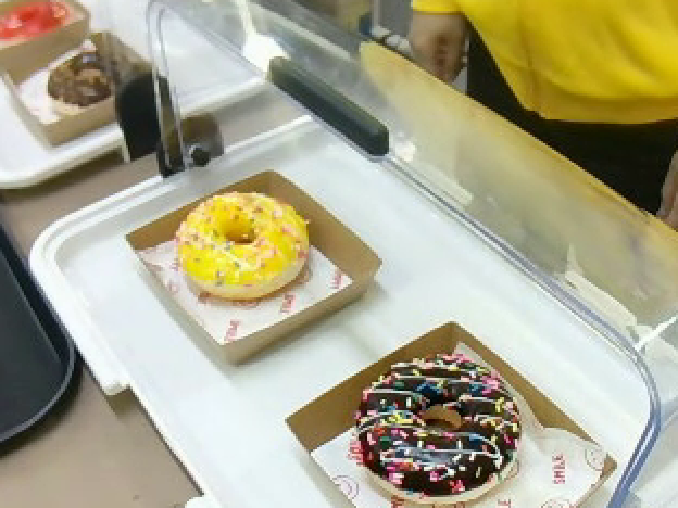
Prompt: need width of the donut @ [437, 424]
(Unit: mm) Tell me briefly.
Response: About 92 millimeters, judging by the image.

